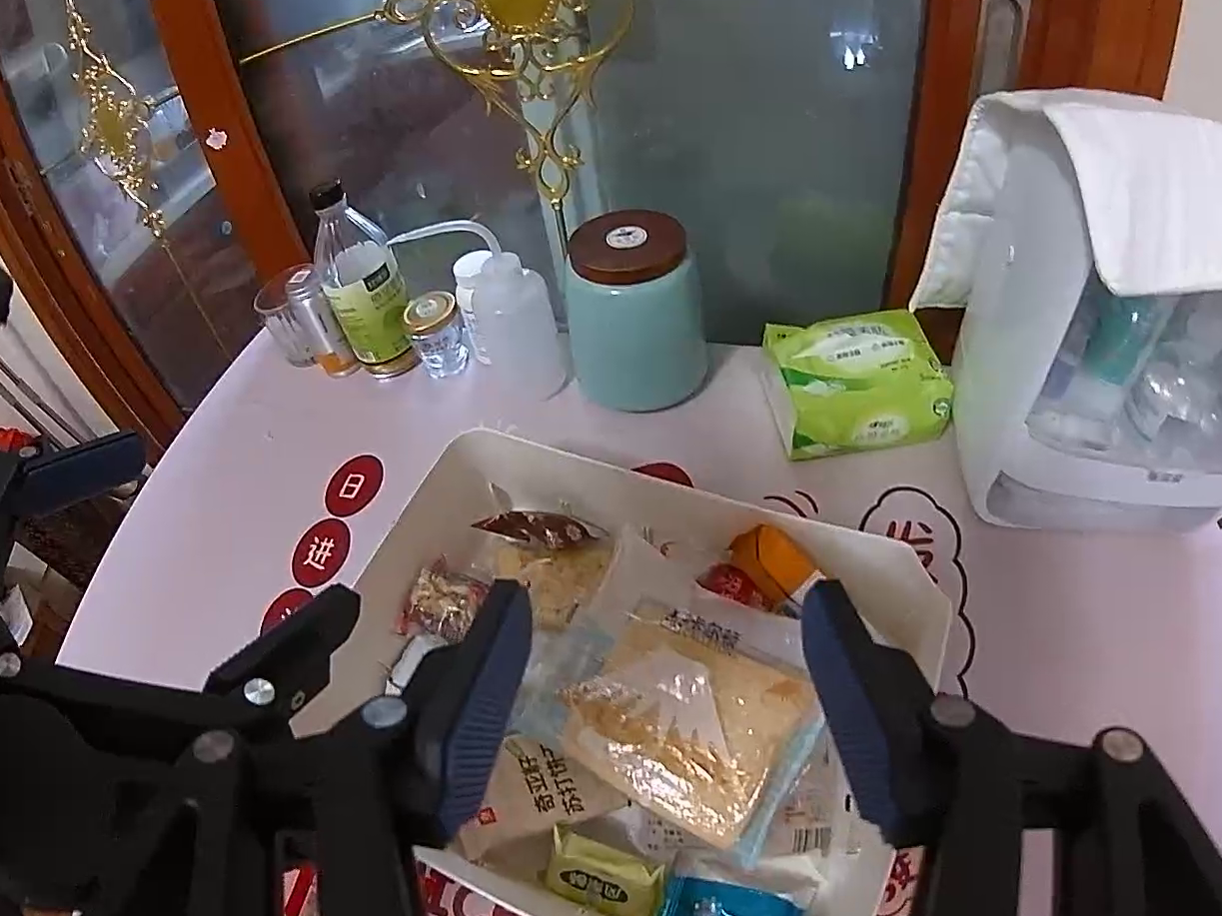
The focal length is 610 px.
[request] If this photo were flipped left to right, would the green packet at pixel (843, 383) appear to the left or right of the teal canister?
[reply] Left
[request] If the green packet at pixel (843, 383) started tipping sideways toward the teal canister, which side of the green packet at pixel (843, 383), left or right as the camera sees it, would need a brace?
[reply] Left
[request] Is it true that the part of the white tray at pixel (899, 599) is anywhere but the left half of the image?
[reply] Yes
